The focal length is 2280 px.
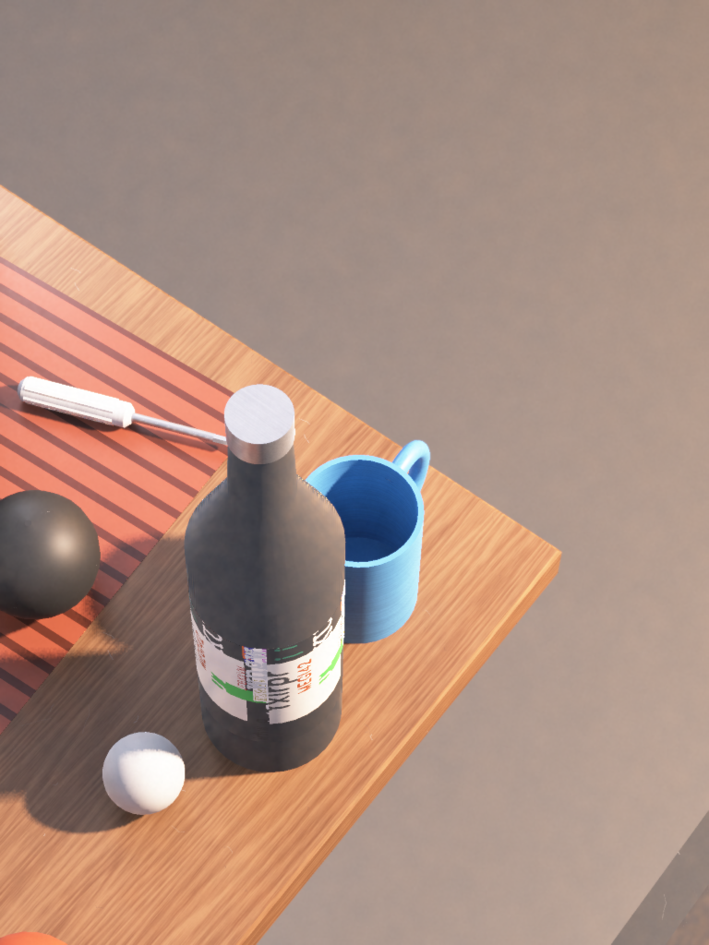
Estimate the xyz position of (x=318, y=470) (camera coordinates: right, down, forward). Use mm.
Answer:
(-19, -1, 1206)

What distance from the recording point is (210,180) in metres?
2.589

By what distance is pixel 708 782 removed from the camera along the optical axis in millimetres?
2226

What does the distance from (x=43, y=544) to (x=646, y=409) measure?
1.329m

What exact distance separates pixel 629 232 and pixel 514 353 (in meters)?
0.213

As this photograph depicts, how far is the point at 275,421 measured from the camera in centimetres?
97.3

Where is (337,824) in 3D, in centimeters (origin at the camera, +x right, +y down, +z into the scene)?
(-0.9, 18.6, 120.3)

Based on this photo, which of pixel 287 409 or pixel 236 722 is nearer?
pixel 287 409

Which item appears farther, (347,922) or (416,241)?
(416,241)

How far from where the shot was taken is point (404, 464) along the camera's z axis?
1.222 m

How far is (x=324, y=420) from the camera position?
1.327 metres

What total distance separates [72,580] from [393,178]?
4.743 ft

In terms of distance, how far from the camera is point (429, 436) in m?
2.421

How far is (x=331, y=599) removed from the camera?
108.0cm

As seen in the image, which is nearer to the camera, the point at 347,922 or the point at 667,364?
the point at 347,922

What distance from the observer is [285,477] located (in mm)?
1002

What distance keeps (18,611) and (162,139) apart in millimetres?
1469
